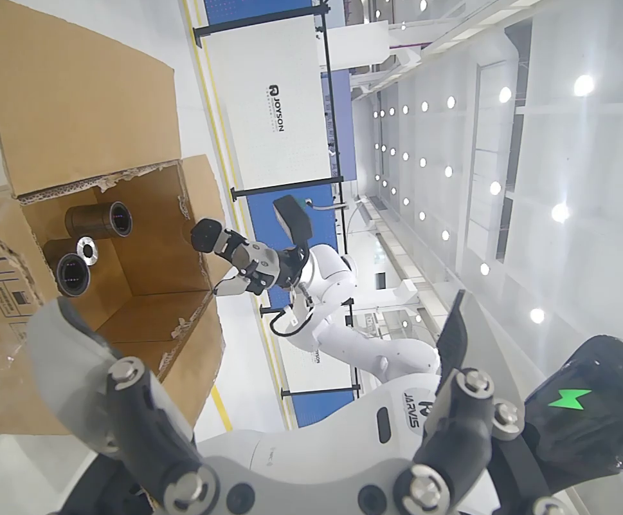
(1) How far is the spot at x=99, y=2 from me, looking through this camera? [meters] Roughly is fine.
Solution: 1.41 m.
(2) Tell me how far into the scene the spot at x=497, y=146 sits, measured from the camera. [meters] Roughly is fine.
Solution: 6.17 m.
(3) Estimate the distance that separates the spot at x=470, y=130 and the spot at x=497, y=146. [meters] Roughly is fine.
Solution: 0.77 m.
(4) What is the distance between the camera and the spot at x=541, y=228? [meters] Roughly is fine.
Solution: 5.45 m.
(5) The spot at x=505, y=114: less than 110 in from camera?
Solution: No.
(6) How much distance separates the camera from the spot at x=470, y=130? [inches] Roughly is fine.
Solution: 263 in.
